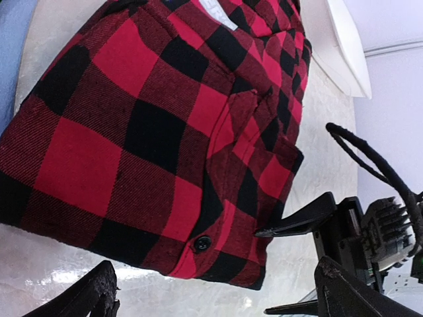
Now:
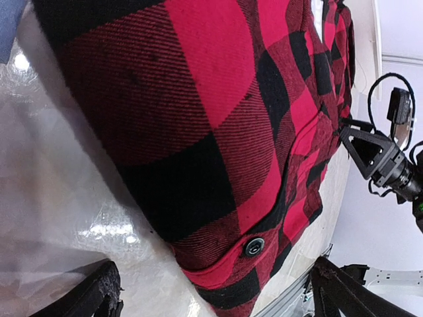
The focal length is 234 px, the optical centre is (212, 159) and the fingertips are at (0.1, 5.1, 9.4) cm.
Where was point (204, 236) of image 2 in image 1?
[154, 256]
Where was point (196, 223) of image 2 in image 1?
[141, 253]
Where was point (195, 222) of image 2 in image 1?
[139, 254]
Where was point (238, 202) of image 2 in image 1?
[158, 232]
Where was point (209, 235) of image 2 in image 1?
[157, 254]
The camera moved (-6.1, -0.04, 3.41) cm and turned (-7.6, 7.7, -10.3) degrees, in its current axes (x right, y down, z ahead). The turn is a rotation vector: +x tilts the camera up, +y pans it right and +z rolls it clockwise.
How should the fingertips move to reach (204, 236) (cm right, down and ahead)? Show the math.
Same point in image 1: (154, 256)
Lens distortion: too large to triangulate
Depth by eye: about 9.2 cm
Right of the camera: about -0.3 cm
Down from the camera: about 3.2 cm
Offset = (right, down, depth) - fingertips = (-0.3, 3.2, 9.2) - (0.1, 5.1, 9.4) = (-0.4, -1.9, -0.2) cm
Between the fingers? no
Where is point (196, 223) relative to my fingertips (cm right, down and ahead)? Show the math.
Same point in image 1: (141, 253)
Lens distortion: too large to triangulate
Depth by eye: about 8.8 cm
Right of the camera = (x - centre x) * depth / focal length = (196 - 212) * 8.8 / 234 = -0.6 cm
Down from the camera = (y - centre y) * depth / focal length = (223 - 159) * 8.8 / 234 = 2.4 cm
Offset = (right, down, depth) - fingertips = (-0.6, 2.4, 8.8) - (0.1, 5.1, 9.4) = (-0.7, -2.7, -0.6) cm
Between the fingers? no
